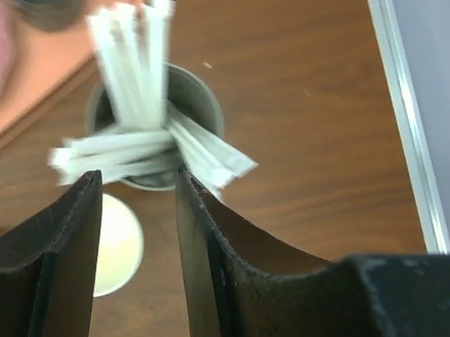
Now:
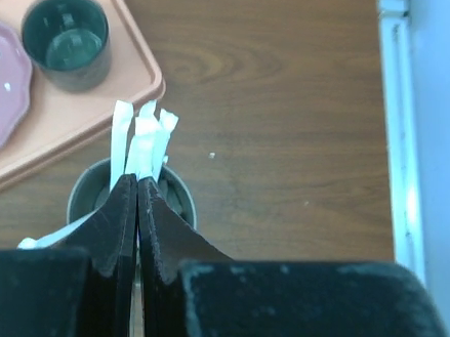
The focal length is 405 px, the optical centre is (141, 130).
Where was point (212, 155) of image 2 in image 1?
[209, 65]
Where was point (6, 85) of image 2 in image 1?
out of view
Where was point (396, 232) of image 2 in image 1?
[393, 102]
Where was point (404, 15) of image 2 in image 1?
out of view
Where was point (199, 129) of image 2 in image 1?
[189, 43]
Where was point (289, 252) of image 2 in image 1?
[300, 142]
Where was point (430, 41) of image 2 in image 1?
out of view
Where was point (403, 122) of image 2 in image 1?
out of view
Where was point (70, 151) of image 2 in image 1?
[65, 91]
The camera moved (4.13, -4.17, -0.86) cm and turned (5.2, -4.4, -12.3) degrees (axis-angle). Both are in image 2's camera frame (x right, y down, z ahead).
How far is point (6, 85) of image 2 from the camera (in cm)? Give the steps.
Match in image 1: out of view, so can't triangulate
Estimated depth: about 48.5 cm
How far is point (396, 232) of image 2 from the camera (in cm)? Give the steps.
Match in image 1: (393, 102)
Lens distortion: small
With the camera's turn undone = (393, 102) rotated by (-5.2, 4.4, 12.3) degrees = (436, 199)
Disparity in x = 436 - 396 = 40 px
Pixels from centre = 436 - 141 = 295 px
Depth = (focal length * move right - pixels from centre * move ahead) / disparity = (405 * 4.13 - 295 * (-0.86)) / 40 = (1672.65 - (-253.7)) / 40 = 1926.35 / 40 = 48.2 cm
